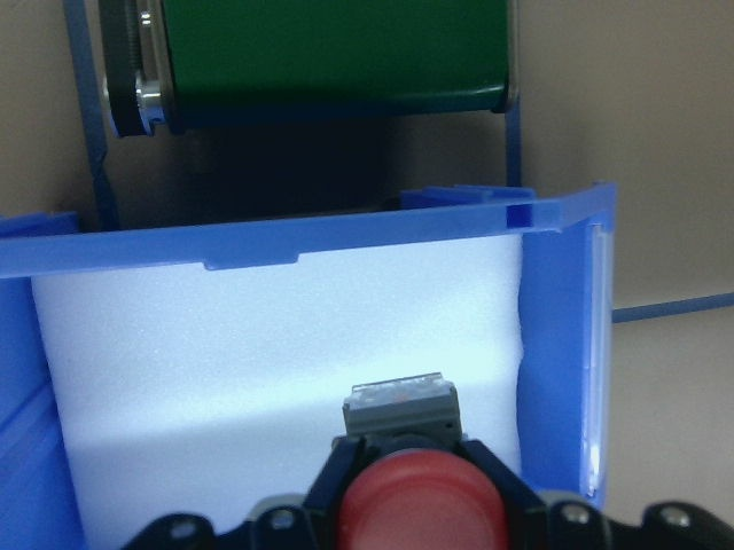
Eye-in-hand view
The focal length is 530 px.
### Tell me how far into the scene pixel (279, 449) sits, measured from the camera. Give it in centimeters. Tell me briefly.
The depth of pixel (279, 449) is 30.1 centimeters.

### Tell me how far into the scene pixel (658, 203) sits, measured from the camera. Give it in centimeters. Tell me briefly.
The depth of pixel (658, 203) is 35.5 centimeters.

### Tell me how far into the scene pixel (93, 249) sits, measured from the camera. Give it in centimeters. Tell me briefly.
The depth of pixel (93, 249) is 16.0 centimeters.

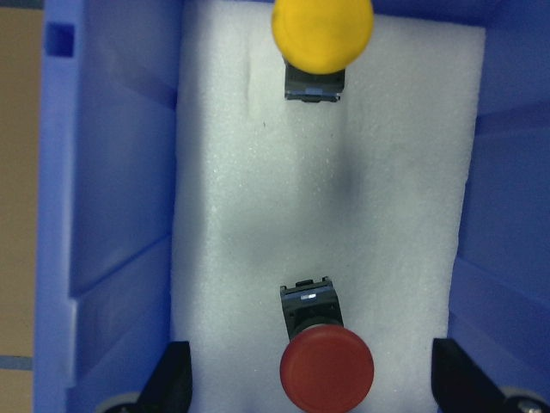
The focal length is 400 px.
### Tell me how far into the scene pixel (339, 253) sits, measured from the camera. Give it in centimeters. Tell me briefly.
The depth of pixel (339, 253) is 23.1 centimeters.

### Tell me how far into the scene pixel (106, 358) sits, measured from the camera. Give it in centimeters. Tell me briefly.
The depth of pixel (106, 358) is 15.7 centimeters.

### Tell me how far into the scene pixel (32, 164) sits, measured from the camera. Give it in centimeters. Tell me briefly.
The depth of pixel (32, 164) is 25.5 centimeters.

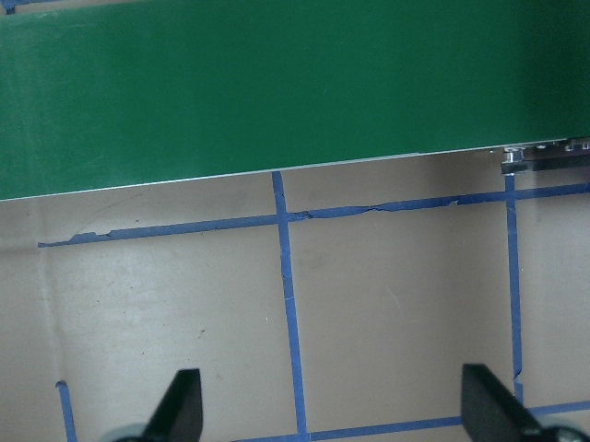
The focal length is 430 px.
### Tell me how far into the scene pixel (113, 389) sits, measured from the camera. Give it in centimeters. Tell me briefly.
The depth of pixel (113, 389) is 45.2 centimeters.

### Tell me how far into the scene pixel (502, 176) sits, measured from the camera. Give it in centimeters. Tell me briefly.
The depth of pixel (502, 176) is 43.9 centimeters.

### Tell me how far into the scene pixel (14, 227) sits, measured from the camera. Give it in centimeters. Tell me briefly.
The depth of pixel (14, 227) is 43.0 centimeters.

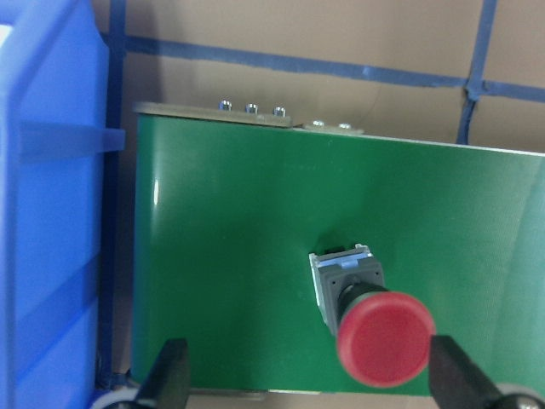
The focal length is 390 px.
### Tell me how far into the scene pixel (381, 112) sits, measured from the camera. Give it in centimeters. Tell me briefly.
The depth of pixel (381, 112) is 27.5 centimeters.

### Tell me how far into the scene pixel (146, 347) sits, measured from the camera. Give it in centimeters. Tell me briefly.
The depth of pixel (146, 347) is 21.4 centimeters.

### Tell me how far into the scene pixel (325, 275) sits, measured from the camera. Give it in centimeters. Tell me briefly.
The depth of pixel (325, 275) is 20.1 centimeters.

